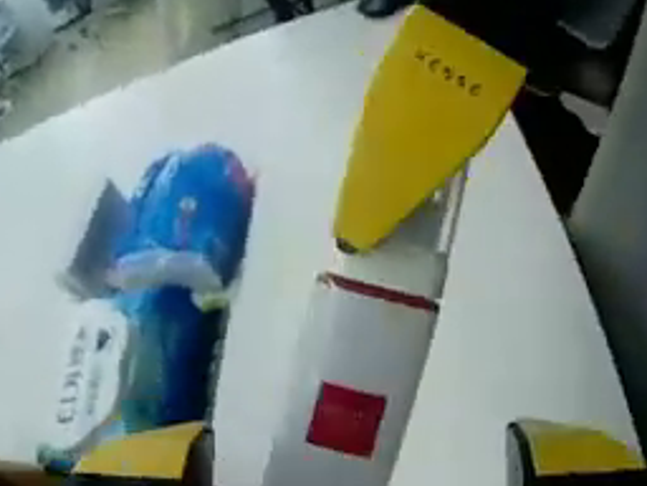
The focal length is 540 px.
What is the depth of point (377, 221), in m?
0.106
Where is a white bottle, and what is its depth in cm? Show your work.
Location: (334, 434)
Opposite edges: (296, 369), (410, 402)
Span in pixels = sqrt((410 - 296)**2 + (402 - 369)**2) = 119 px
True span ~ 2.5 cm
Distance = focal length * true span / span in pixels = 540 * 2.5 / 119 = 11.3 cm
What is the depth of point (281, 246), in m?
0.427
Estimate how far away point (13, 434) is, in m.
0.362
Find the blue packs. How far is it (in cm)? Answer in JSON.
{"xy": [178, 231], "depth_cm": 39.8}
